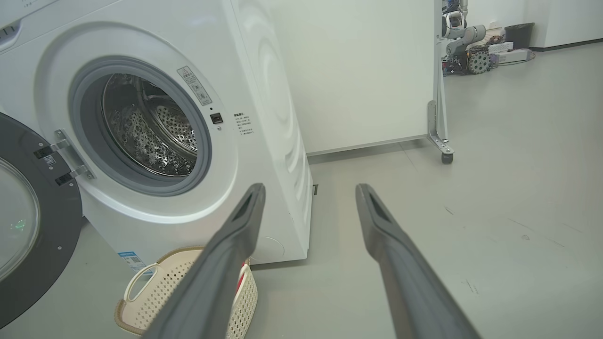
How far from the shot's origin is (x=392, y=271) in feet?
0.23

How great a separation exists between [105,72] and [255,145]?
33.5cm

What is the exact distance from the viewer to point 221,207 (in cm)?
59.1

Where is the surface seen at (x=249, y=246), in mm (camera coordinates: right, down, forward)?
(-19, 23, 88)

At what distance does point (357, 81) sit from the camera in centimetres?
99.2

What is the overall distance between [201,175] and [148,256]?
0.38 metres

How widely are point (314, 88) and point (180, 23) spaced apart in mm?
703

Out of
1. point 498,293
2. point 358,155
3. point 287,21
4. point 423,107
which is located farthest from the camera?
point 358,155

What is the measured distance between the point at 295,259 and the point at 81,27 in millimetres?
704

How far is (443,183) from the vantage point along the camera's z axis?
0.87 m

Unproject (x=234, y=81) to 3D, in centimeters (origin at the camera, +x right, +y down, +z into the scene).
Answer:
(-12.1, -20.0, 43.4)

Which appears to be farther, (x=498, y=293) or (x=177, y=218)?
(x=177, y=218)

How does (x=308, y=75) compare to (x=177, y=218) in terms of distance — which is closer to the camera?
(x=177, y=218)

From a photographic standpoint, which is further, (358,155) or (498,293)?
(358,155)

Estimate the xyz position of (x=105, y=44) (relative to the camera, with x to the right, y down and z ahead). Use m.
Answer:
(-0.371, -0.276, 0.429)

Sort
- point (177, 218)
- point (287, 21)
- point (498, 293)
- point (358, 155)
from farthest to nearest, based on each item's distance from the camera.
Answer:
point (358, 155) > point (287, 21) > point (177, 218) > point (498, 293)

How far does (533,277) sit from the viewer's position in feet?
1.62

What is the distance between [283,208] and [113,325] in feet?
2.08

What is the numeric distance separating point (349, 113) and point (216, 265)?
1090mm

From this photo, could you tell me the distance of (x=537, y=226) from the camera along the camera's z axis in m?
0.60

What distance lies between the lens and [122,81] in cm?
55.8

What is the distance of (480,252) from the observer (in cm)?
58.7

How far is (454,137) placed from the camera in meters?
1.17
